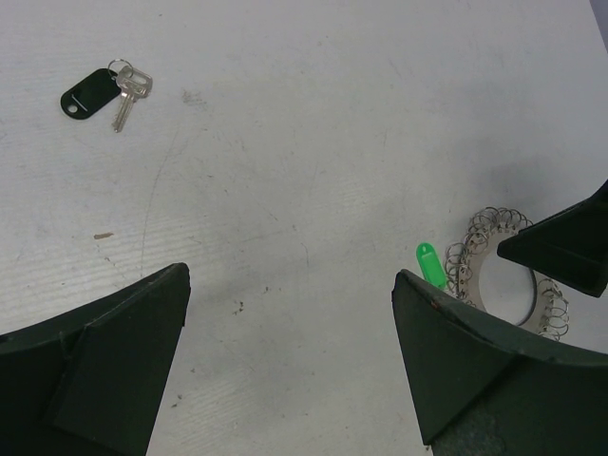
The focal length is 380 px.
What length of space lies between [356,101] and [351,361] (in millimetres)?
245

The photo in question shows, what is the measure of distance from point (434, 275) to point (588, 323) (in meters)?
0.24

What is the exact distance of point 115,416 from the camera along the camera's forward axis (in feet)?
0.31

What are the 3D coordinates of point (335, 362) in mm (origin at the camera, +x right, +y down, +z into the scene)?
(29, 110, 316)

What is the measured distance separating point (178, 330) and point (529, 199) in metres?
0.44

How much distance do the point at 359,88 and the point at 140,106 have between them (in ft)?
0.67

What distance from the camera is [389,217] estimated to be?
359 mm

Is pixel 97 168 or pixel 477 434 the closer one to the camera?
pixel 477 434

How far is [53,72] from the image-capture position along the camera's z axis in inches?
10.67

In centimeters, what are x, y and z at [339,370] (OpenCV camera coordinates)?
(3.2, 11.7, 31.6)

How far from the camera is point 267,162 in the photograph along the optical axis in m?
0.32

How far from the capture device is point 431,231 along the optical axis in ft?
1.23

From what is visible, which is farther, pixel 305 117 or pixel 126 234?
pixel 305 117

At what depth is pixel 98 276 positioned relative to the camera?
26.1 centimetres

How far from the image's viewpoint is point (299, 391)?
30.1 centimetres

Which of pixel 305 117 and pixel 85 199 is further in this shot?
pixel 305 117

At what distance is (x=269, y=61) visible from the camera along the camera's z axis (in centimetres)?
33.8

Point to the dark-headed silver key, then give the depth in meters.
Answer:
(134,84), 0.290 meters
